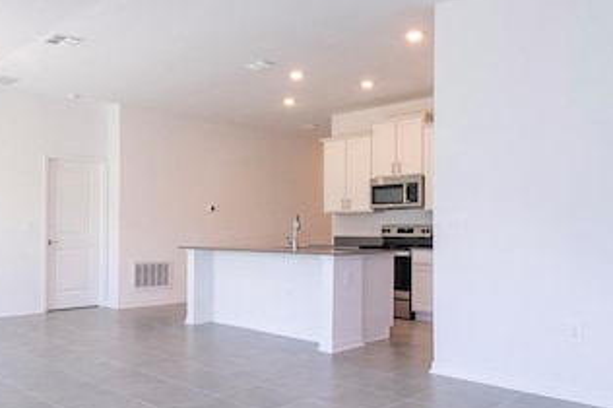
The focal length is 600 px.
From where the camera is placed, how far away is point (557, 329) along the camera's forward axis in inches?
160

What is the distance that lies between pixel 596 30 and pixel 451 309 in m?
2.01

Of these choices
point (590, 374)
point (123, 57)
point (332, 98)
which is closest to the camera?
point (590, 374)

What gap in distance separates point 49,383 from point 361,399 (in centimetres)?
211

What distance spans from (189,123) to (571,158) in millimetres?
5580

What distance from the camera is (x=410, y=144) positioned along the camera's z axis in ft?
24.3

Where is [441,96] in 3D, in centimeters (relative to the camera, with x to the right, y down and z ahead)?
(94, -77, 454)

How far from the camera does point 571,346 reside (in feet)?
13.2

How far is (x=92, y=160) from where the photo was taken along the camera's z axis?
294 inches

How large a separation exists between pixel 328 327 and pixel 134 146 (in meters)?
3.99

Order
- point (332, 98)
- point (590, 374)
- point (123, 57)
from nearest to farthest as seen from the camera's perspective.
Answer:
1. point (590, 374)
2. point (123, 57)
3. point (332, 98)

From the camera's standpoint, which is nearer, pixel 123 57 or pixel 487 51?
pixel 487 51

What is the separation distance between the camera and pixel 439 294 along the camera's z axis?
4.49 meters

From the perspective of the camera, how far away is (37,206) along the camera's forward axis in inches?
270

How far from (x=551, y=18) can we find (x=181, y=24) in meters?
2.55

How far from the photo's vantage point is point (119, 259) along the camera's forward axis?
7.46 meters

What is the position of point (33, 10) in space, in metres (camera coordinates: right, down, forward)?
(-1.91, -1.35, 3.98)

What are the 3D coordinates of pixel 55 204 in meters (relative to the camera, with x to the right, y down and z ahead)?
(-3.18, 0.01, 7.13)

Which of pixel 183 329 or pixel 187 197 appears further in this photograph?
pixel 187 197

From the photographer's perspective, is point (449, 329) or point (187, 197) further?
point (187, 197)

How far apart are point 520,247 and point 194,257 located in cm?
348

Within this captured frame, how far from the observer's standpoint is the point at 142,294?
773 cm

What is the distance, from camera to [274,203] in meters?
9.67
